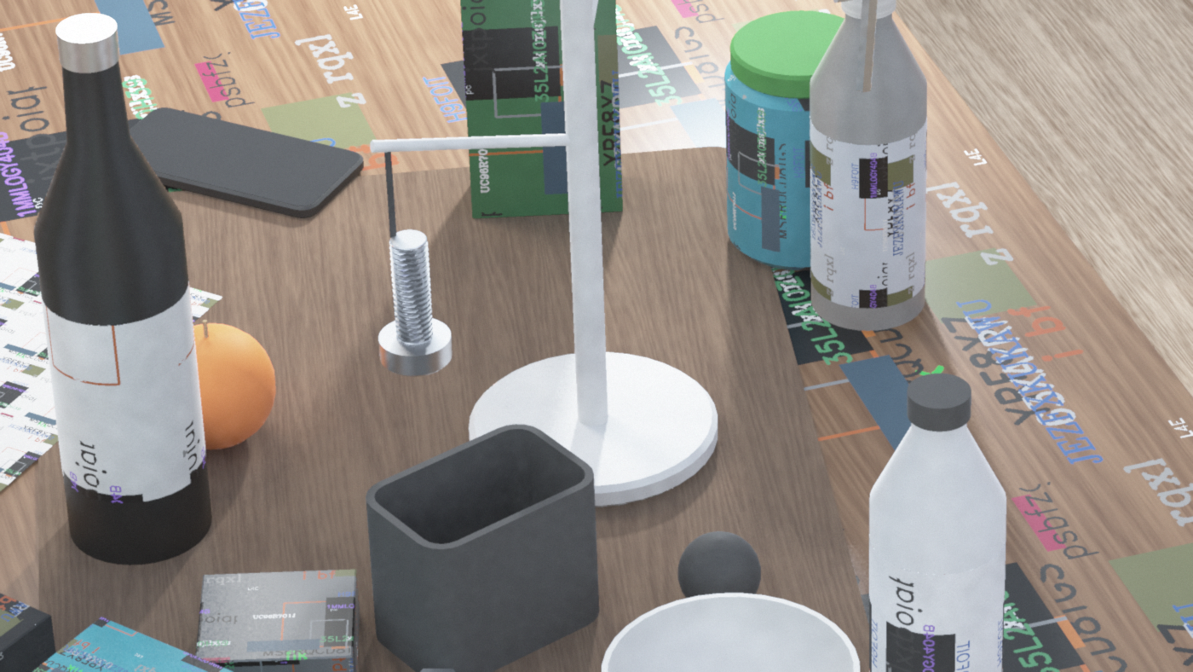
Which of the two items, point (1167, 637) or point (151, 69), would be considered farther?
point (151, 69)

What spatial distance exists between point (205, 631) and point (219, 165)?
1.624 feet

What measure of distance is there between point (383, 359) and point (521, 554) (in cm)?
15.9

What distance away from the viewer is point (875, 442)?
2364mm

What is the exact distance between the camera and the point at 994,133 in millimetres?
4047

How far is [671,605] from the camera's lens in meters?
2.176

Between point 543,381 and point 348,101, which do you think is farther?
point 348,101

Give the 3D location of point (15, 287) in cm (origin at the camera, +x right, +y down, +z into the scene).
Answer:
(-33.7, -2.8, 252.2)

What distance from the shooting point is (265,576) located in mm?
2228

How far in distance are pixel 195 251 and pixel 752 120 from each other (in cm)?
34.3

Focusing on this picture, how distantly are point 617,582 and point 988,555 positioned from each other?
0.887 ft

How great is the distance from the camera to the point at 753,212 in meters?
2.494

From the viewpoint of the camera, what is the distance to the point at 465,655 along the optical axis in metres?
2.183

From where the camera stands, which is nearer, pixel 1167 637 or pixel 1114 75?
pixel 1167 637

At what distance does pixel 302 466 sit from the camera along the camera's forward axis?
2360mm

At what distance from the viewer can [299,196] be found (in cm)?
258.2

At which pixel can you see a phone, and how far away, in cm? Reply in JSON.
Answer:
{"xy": [244, 162], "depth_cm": 261.7}

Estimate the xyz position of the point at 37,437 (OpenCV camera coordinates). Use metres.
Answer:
(-0.307, 0.056, 2.391)
